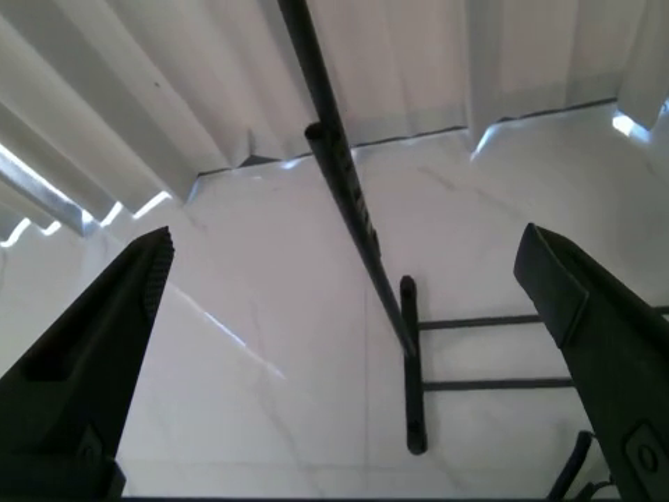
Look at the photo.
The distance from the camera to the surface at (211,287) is 130 cm.
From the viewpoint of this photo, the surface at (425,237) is 122 cm away.
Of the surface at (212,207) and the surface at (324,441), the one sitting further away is the surface at (212,207).
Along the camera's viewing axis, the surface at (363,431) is 101 cm out.
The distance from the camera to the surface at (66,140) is 123 cm.
